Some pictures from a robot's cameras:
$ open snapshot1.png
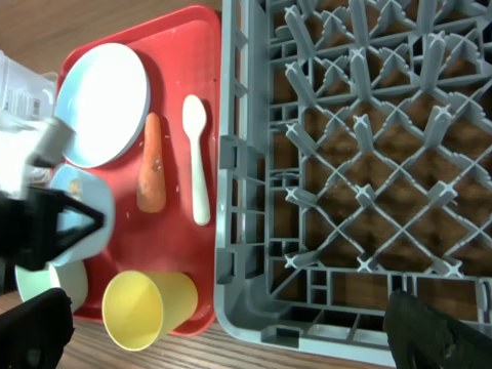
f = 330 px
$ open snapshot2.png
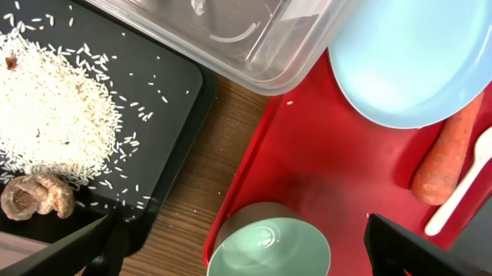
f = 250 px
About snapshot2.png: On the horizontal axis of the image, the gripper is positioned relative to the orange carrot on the left.
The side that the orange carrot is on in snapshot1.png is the left.
